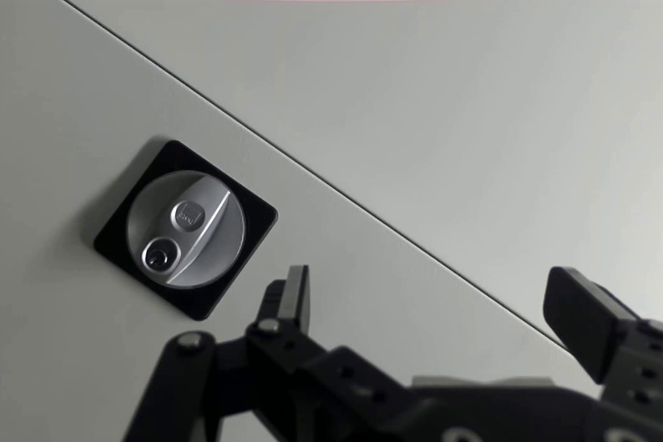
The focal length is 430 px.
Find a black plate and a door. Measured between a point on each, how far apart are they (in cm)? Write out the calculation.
Black plate: at (254, 212), depth ≈ 29.0 cm
Door: at (23, 354), depth ≈ 27.5 cm
Offset across the image ≈ 17.0 cm
Depth offset = 29.0 − 27.5 = 1.5 cm
Total distance = √(offset across the image² + depth offset²) = √(17.0² + 1.5²) = 17.1 cm
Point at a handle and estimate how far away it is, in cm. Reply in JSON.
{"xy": [188, 229], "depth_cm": 27.5}
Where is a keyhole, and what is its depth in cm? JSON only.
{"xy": [160, 257], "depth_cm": 27.1}
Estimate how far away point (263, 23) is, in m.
0.322
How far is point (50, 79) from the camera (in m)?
0.299
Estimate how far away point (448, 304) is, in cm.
30.3
